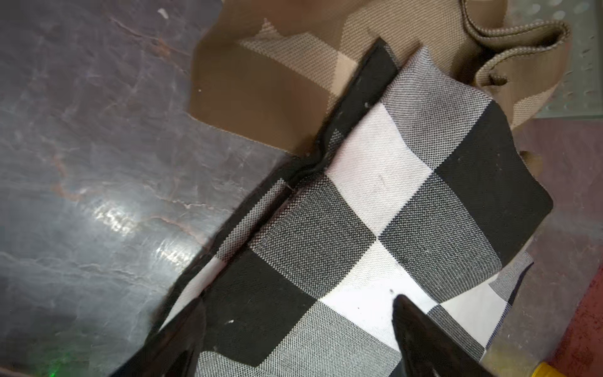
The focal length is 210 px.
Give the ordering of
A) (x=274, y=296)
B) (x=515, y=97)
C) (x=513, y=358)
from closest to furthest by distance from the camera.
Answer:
(x=274, y=296) → (x=515, y=97) → (x=513, y=358)

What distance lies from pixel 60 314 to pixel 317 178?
190mm

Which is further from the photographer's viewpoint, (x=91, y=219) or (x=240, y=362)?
(x=240, y=362)

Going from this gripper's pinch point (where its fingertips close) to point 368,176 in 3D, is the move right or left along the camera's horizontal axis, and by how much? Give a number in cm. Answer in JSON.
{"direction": "right", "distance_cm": 5.9}

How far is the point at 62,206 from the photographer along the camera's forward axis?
12.5cm

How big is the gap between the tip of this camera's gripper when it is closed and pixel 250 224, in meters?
0.089

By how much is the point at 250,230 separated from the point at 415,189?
14.8 centimetres

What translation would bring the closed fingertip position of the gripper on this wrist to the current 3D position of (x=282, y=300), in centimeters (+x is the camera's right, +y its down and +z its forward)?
(-1.5, 4.4, 9.1)

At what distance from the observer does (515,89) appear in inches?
8.05

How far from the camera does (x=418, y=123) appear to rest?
0.613ft

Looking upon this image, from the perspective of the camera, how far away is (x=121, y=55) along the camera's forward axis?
125 millimetres

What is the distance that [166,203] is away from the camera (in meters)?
0.146

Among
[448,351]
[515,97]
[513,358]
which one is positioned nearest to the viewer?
[448,351]

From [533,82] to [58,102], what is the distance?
37.3 centimetres

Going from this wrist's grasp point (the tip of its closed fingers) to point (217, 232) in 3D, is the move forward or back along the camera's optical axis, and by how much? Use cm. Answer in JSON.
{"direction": "forward", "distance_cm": 6.8}

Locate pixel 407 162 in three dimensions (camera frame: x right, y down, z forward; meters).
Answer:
(0.095, -0.020, 0.186)

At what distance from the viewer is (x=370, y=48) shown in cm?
18.7

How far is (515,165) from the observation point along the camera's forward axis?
0.207 meters

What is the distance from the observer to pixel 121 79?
4.97 inches

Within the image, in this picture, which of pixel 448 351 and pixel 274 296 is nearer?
pixel 448 351

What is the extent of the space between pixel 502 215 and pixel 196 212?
0.286 m

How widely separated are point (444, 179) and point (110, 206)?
0.257 m

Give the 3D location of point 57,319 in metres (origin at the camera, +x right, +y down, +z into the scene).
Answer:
(-0.152, 0.078, 0.132)

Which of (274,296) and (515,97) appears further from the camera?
(515,97)

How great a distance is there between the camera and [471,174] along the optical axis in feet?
0.630

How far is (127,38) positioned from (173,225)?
111mm

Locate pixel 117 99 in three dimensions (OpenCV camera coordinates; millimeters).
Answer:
(-110, -49, 127)
